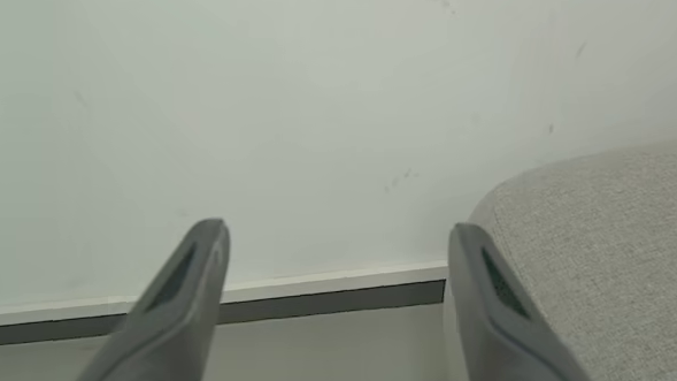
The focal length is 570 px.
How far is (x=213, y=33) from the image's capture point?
64.6 centimetres

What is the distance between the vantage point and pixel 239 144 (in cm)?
71.2

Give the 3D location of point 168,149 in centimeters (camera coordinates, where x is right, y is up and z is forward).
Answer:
(-22.0, 5.3, 71.6)

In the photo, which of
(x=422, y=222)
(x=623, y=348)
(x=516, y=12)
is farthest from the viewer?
(x=422, y=222)

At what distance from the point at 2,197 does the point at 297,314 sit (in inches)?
17.42

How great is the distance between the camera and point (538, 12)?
625 millimetres

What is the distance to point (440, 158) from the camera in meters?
0.71

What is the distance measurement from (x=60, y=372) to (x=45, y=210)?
0.25 metres

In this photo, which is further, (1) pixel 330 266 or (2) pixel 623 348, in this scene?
(1) pixel 330 266

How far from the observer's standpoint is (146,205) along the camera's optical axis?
757 millimetres

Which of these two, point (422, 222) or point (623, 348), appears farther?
point (422, 222)

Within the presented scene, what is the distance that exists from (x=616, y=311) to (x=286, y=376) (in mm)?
535

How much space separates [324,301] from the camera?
82.7 cm

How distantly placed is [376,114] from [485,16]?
169mm

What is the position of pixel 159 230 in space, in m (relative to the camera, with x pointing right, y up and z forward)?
(-0.253, -0.057, 0.777)

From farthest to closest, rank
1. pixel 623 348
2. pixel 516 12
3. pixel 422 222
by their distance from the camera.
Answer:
1. pixel 422 222
2. pixel 516 12
3. pixel 623 348

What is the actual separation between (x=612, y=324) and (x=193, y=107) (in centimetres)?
54.2

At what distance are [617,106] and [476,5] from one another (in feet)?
0.73

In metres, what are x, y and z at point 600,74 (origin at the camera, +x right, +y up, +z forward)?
(0.310, 0.138, 0.658)

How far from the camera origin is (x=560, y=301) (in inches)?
12.83

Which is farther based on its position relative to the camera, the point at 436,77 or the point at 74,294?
the point at 74,294

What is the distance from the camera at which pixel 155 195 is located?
0.75m

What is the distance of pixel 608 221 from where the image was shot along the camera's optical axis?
1.177ft
